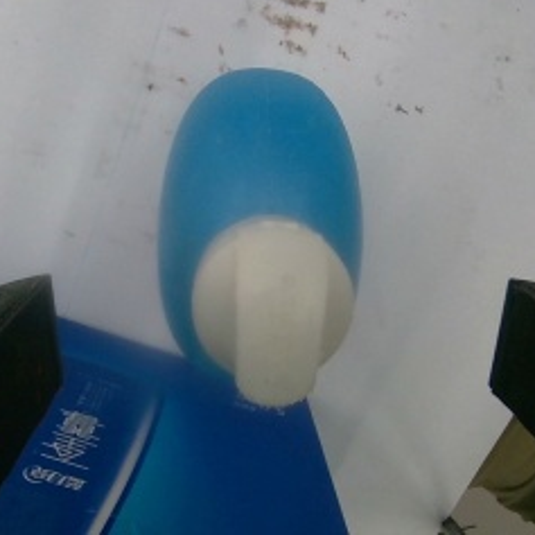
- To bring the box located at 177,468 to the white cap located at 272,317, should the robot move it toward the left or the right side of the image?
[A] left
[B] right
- B
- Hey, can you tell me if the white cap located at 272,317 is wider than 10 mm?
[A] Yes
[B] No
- A
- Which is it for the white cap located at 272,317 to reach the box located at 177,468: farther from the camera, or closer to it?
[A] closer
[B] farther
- B
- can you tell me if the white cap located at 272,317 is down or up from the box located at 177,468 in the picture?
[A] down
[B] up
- B
